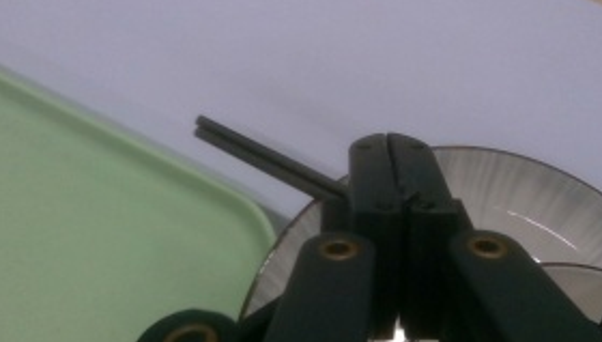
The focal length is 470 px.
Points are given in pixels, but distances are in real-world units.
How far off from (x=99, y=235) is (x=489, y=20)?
23.4cm

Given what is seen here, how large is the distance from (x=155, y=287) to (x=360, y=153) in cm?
11.8

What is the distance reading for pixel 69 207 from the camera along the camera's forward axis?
19.8 centimetres

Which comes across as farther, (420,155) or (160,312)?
(160,312)

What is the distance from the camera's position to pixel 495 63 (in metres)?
0.250

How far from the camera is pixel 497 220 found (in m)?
0.189

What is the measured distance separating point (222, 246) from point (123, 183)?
51 mm

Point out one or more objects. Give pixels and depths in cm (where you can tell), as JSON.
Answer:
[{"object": "plate", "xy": [521, 194], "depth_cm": 18.6}, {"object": "chopsticks", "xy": [259, 158]}]

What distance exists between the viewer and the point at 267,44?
24.7cm

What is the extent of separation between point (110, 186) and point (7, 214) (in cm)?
3.9

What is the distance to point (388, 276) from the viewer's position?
0.078m

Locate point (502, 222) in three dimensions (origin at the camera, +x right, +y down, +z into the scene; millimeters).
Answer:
(83, 21, 188)

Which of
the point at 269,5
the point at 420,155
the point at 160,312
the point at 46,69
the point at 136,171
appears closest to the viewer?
the point at 420,155

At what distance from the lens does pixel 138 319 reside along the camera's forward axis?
179 millimetres

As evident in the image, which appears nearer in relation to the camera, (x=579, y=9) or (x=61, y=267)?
(x=61, y=267)

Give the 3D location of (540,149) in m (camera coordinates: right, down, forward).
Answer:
(0.121, -0.011, 0.226)

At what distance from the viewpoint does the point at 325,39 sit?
251 mm

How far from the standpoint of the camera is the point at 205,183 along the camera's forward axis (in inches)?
7.96
